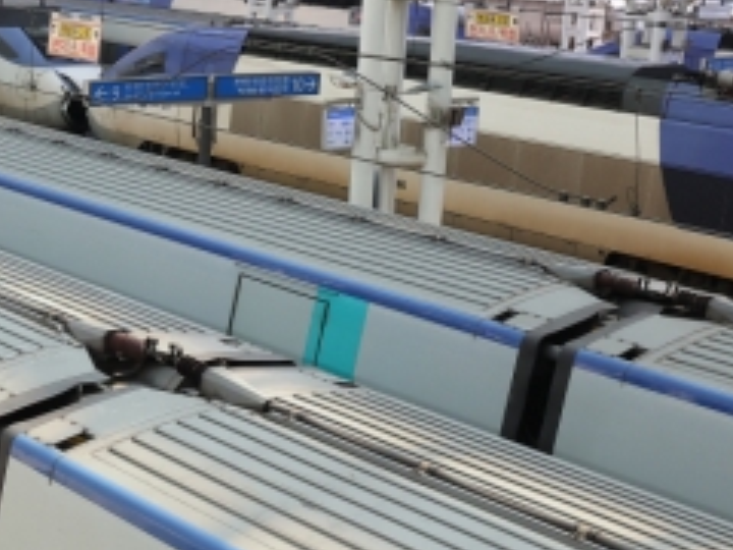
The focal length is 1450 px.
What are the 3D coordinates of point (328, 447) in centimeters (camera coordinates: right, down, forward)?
(-18, 77, 651)

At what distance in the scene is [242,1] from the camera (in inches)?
1482

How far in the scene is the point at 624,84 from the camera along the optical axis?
18.2 m

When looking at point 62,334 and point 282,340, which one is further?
point 282,340

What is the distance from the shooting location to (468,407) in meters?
8.59

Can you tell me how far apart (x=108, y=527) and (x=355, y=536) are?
108 centimetres

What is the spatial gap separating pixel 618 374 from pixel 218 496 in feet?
9.70

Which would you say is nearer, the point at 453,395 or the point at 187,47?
the point at 453,395

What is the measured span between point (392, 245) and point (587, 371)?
240 cm

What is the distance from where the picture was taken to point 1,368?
7.15m

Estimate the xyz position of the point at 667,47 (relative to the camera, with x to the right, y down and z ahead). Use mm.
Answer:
(6424, -4930, 32223)

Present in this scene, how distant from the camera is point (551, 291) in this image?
9.20m

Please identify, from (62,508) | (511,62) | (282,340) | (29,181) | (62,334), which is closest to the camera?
(62,508)

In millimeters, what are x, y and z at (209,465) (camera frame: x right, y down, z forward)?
(-677, 816, 6202)

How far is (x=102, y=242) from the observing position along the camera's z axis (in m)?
10.9

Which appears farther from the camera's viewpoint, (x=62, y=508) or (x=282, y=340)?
(x=282, y=340)

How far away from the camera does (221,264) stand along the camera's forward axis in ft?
32.7

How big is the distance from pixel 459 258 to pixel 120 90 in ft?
15.9

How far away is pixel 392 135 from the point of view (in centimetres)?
1373

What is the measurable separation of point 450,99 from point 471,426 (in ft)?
21.7

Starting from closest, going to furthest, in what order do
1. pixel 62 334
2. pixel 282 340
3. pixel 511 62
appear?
1. pixel 62 334
2. pixel 282 340
3. pixel 511 62

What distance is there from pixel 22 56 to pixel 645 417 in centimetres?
1843

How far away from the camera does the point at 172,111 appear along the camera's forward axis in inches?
865
